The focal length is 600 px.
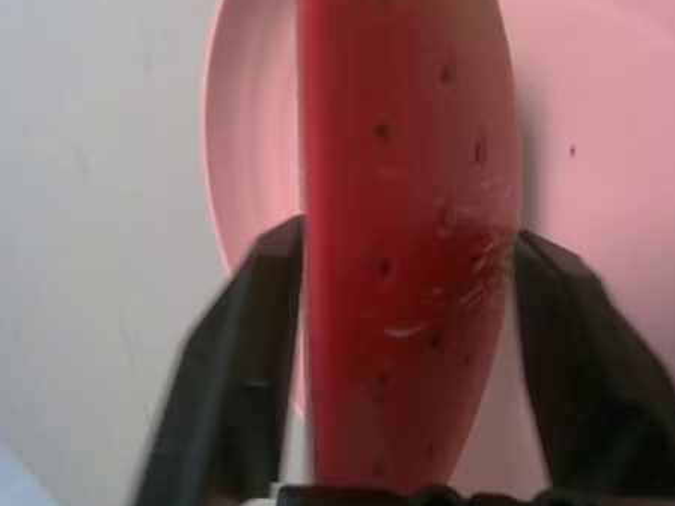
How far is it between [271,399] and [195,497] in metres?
0.017

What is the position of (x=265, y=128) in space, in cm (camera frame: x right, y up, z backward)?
(-2.0, 3.6, -16.9)

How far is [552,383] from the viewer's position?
98 mm

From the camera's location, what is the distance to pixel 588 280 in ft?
0.322

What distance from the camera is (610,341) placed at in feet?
0.284

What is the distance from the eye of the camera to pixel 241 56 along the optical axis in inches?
6.16

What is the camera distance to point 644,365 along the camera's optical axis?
0.084m

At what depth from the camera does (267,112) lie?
16.7cm

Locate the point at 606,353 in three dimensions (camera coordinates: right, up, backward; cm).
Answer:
(3.8, -1.4, -8.4)

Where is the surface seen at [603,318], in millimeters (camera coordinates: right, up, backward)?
(41, -10, -91)

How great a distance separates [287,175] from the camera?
17.6cm

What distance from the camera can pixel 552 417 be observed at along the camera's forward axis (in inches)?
3.80

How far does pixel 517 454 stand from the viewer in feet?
0.583
